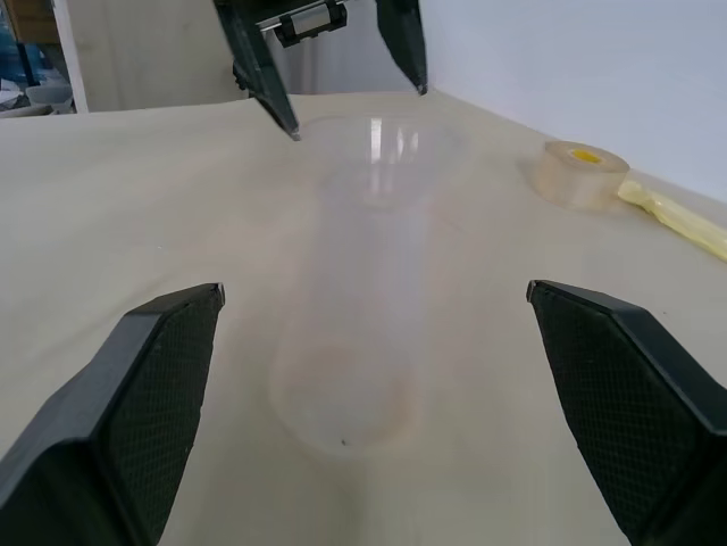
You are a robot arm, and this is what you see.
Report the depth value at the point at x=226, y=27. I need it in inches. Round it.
The depth is 9 in.
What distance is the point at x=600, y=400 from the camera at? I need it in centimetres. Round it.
Roughly 7 cm.
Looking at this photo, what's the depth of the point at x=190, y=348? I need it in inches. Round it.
It's 3 in away.
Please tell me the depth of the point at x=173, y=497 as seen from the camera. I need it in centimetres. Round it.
The camera is 7 cm from the point at x=173, y=497.
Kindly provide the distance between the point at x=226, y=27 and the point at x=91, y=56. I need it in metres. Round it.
It comes to 0.97 m.
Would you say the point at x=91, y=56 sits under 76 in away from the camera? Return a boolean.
true
